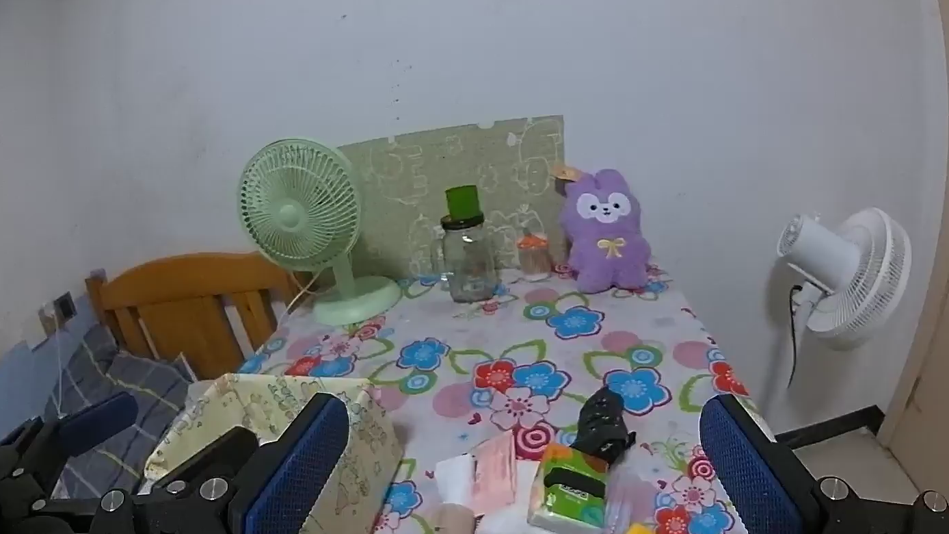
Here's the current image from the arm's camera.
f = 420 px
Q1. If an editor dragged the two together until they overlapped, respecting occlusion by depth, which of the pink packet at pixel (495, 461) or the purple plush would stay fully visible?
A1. The pink packet

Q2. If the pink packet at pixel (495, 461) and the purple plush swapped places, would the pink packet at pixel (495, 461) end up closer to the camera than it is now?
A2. No

